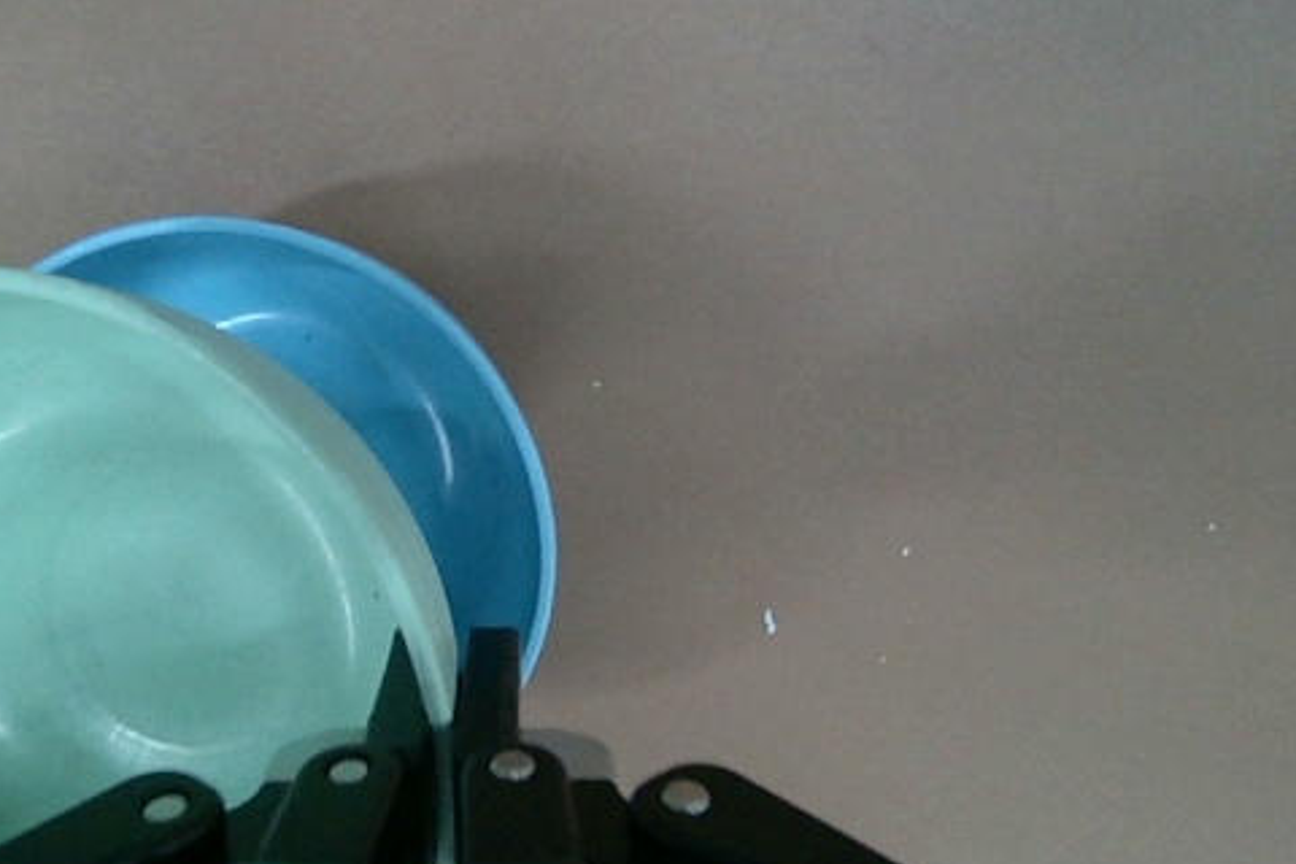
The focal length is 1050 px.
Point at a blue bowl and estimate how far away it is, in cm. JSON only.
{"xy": [360, 333], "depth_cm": 23.2}
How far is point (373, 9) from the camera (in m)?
0.235
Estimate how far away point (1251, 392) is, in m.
0.235
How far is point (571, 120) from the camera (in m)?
0.236
